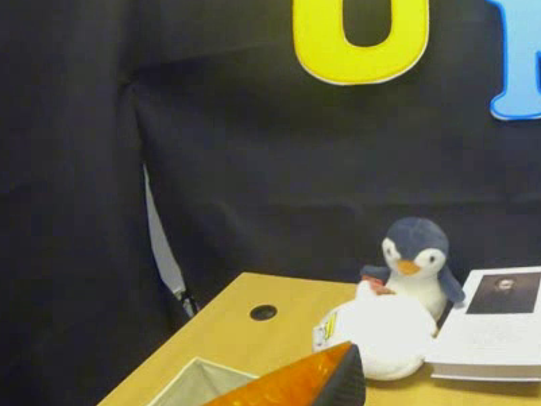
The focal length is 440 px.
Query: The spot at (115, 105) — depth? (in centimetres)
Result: 104.5 cm or so.
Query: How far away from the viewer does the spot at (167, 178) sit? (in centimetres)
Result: It's about 115.0 cm away.
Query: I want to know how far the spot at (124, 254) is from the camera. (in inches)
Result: Close to 43.9 in.
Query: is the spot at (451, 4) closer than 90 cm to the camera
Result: Yes
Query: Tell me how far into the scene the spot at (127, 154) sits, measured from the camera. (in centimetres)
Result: Close to 111.5 cm.
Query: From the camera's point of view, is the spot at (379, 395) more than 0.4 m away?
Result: Yes
